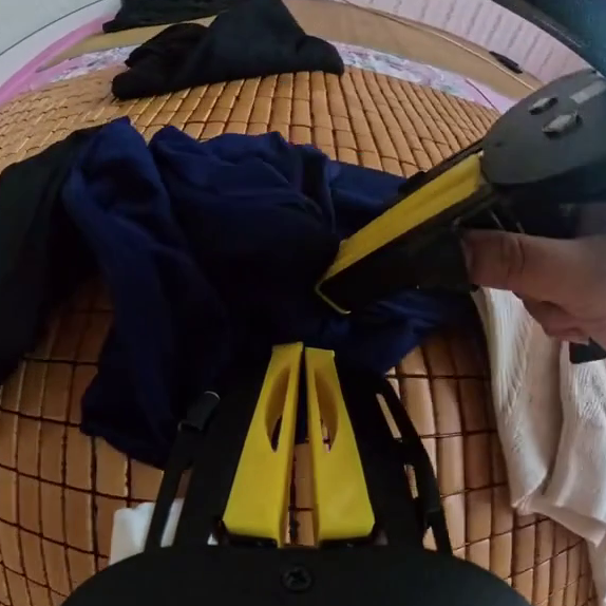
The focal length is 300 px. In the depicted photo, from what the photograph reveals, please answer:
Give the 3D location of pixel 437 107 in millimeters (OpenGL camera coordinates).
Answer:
(220, 337, -416)

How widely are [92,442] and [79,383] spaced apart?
39 mm

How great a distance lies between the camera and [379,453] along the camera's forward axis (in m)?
0.071

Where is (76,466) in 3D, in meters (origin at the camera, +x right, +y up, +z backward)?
(-0.136, -0.090, -0.127)

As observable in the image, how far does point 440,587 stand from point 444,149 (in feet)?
1.401

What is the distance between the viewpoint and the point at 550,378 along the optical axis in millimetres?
183

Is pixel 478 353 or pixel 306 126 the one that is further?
pixel 306 126

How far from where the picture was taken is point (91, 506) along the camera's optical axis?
11.7 cm

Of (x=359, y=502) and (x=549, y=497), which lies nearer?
(x=359, y=502)

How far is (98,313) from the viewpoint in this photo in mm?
177

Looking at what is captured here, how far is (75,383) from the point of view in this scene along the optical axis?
0.152 metres

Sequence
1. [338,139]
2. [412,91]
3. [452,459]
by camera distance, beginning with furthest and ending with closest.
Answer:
[412,91]
[338,139]
[452,459]

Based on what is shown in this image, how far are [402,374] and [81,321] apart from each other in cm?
22.1

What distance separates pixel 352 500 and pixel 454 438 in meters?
0.146

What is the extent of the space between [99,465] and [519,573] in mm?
296

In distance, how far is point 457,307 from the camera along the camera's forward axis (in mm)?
204

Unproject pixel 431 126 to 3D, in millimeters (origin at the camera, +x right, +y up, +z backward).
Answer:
(179, 259, -367)

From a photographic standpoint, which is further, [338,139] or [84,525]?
[338,139]

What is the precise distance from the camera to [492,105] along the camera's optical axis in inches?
19.90

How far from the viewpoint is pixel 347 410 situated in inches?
3.36

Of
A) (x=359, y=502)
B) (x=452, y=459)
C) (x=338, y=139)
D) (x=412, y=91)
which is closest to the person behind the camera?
(x=359, y=502)

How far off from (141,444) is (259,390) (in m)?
0.095

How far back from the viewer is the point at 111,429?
136 mm
